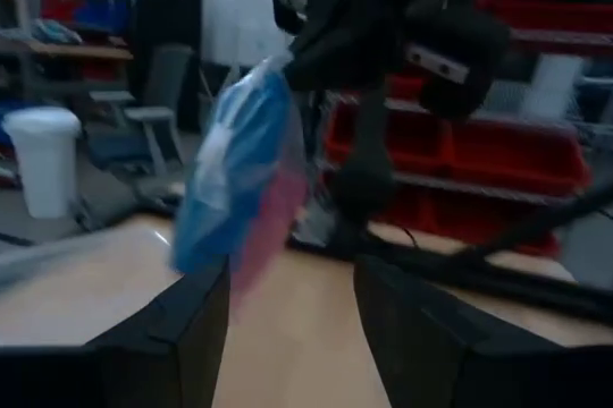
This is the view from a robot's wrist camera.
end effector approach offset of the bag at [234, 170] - 85 mm.
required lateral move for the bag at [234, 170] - Left.
